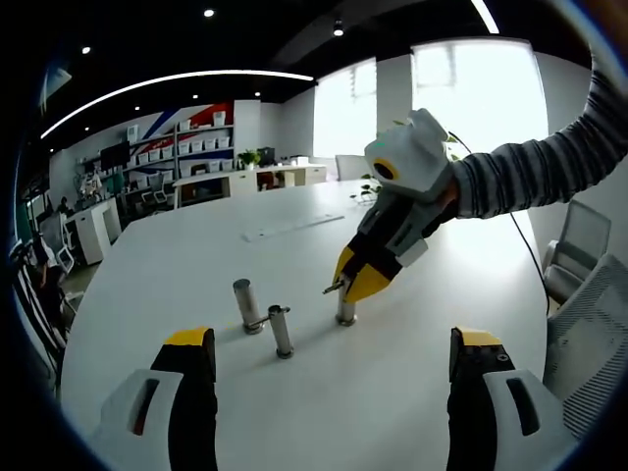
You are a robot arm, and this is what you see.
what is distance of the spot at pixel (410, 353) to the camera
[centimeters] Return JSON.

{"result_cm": 18.5}

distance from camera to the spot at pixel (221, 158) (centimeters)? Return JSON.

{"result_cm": 429.1}

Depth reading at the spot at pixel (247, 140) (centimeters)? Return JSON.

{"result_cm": 464.8}

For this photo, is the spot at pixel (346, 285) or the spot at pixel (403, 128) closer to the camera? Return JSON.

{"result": "spot at pixel (403, 128)"}

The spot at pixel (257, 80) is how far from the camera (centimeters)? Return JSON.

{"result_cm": 378.5}

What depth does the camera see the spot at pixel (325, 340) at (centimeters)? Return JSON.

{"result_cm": 20.9}

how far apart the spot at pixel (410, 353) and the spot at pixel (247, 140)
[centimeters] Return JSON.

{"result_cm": 562.7}

